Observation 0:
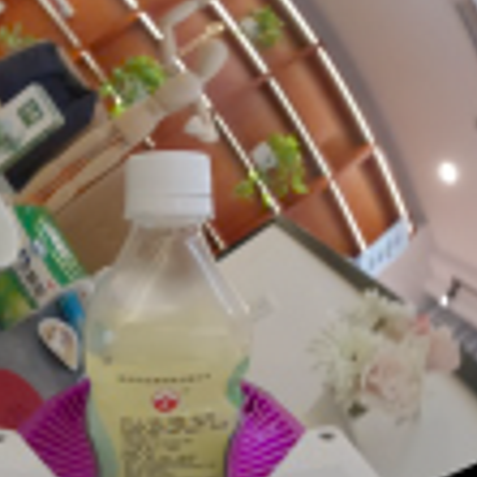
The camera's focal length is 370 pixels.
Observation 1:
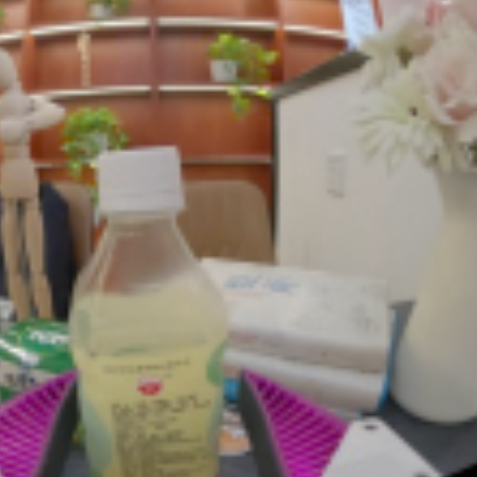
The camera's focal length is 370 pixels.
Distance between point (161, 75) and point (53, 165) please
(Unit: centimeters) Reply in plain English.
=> Measured point to point, point (161, 75) and point (53, 165) are 90.3 cm apart.
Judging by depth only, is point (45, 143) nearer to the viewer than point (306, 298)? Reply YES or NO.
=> NO
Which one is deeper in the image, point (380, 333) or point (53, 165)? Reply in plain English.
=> Between point (53, 165) and point (380, 333), the greater distance from the camera belongs to point (53, 165).
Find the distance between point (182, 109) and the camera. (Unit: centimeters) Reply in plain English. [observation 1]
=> From the lens, point (182, 109) is about 227.7 cm away.
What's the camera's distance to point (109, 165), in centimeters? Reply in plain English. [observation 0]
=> Point (109, 165) lies at roughly 38.5 cm from the camera.
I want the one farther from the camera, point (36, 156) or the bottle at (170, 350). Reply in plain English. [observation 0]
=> For point (36, 156) versus the bottle at (170, 350), the deeper object is point (36, 156).
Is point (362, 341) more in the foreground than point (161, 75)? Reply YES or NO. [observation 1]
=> YES
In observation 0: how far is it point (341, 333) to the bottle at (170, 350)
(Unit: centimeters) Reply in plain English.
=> Point (341, 333) and the bottle at (170, 350) are 34.6 cm apart.
